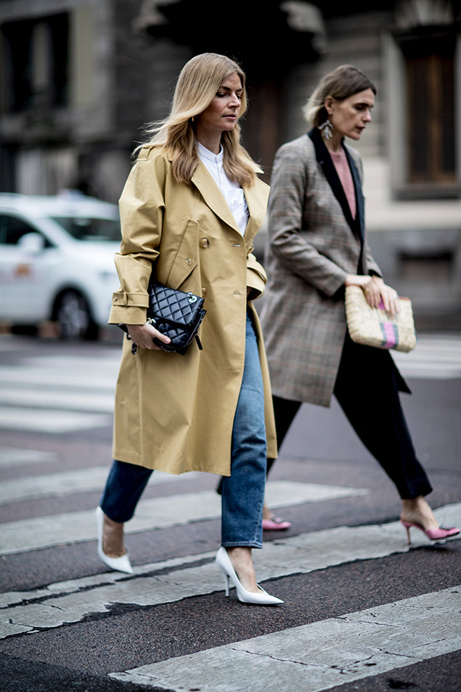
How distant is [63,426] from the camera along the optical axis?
12027 mm

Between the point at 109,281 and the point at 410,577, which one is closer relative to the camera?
the point at 410,577

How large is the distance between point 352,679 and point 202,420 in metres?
1.51

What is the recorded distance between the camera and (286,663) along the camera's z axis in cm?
445

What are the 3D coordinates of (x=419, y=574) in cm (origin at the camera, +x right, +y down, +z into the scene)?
(67, 81, 579)

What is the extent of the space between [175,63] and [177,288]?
27016 millimetres

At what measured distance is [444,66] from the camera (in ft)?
87.8

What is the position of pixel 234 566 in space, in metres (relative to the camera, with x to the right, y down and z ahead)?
(0.01, 0.74, 5.44)

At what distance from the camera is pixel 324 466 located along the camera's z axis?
9.65 metres

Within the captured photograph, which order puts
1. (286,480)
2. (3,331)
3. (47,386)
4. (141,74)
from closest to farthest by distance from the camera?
(286,480), (47,386), (3,331), (141,74)

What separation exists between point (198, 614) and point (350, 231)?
2072 millimetres

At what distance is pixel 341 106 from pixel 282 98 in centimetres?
2351

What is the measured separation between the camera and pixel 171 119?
556 cm

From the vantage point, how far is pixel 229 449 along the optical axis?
216 inches

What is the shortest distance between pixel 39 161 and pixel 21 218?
16551 mm

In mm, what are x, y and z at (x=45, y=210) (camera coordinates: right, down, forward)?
(-2653, -1936, 23326)

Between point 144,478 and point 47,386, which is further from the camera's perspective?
point 47,386

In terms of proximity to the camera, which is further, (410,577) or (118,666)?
(410,577)

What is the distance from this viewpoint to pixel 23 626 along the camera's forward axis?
203 inches

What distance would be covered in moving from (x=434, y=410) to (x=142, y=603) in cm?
686

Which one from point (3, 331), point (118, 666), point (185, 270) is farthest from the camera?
point (3, 331)

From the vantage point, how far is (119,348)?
20.6 m

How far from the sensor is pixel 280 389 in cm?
681
